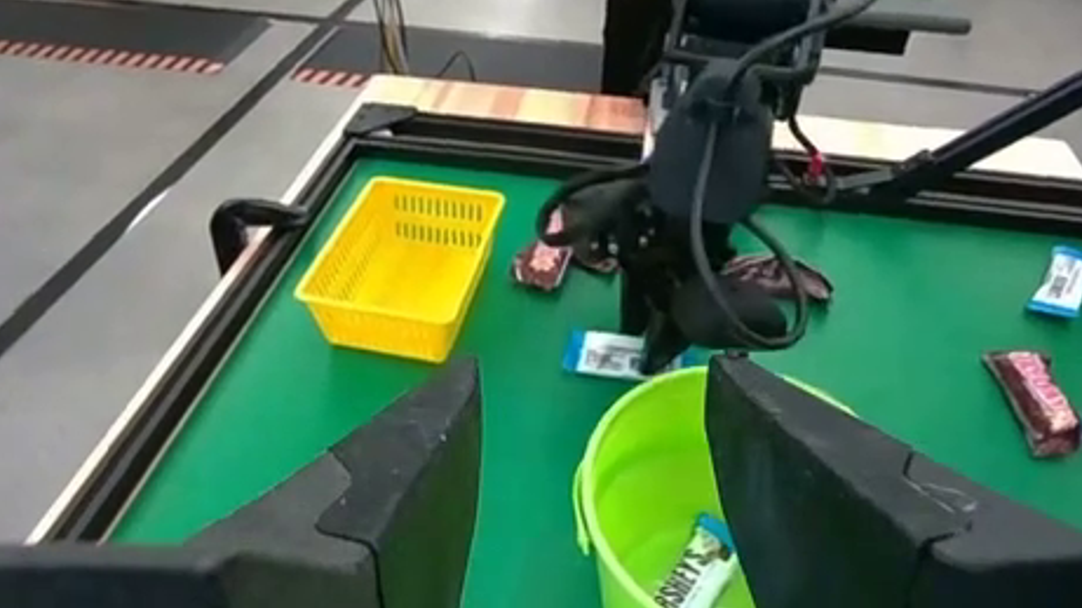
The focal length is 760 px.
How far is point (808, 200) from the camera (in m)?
0.691
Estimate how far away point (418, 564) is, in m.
0.071
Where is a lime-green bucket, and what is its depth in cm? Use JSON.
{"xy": [644, 480], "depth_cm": 40.5}
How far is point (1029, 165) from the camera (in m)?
0.745
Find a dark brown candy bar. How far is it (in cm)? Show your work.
Pixel: (1019, 367)
Edges: (1012, 353), (1064, 452)
Size in pixels = sqrt((1064 - 1012)^2 + (452 - 353)^2) = 112 px
True size ≈ 7.4 cm
Distance = focal length * true size / size in pixels = 760 * 7.4 / 112 = 50.2 cm
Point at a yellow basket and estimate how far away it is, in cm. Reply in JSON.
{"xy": [388, 285], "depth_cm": 61.0}
